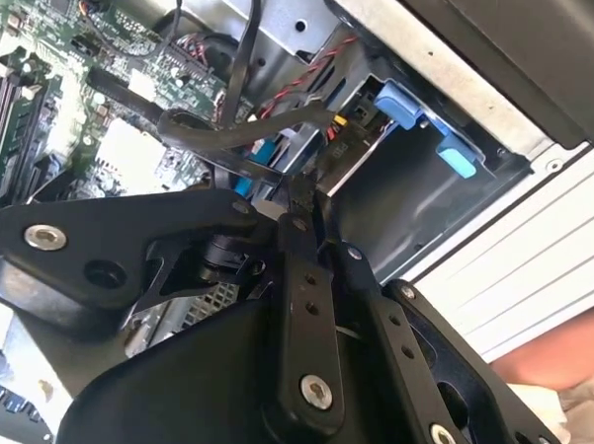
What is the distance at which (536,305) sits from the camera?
406 millimetres

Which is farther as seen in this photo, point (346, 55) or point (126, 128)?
point (126, 128)

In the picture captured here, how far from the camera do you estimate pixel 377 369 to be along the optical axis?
0.266ft

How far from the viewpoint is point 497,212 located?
15.3cm

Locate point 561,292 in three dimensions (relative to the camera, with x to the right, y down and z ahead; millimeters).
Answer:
(265, 71, 393)

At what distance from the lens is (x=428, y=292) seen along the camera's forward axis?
407mm

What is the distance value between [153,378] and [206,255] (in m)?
0.048

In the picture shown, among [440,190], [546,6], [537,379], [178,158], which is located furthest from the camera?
[537,379]

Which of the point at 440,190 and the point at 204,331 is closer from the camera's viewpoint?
the point at 204,331

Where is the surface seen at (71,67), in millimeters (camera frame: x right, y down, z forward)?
(-164, -113, 279)

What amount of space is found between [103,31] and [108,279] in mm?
257

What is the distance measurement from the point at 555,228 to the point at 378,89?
29.2 cm

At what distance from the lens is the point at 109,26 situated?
0.262 metres

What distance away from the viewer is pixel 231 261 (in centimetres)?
11.1

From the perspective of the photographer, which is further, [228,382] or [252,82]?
[252,82]

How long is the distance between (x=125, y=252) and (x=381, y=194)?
0.187m

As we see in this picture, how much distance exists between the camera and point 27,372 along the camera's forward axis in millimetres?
67

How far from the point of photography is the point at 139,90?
0.935 ft

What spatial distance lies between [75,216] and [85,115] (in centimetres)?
26.5

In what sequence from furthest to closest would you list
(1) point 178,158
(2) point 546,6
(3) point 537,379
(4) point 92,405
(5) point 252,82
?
(3) point 537,379 > (1) point 178,158 > (5) point 252,82 > (2) point 546,6 > (4) point 92,405

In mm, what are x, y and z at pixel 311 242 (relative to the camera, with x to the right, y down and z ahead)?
(4, 6, 115)

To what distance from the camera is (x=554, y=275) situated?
1.253ft

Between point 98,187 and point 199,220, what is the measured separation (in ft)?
0.930
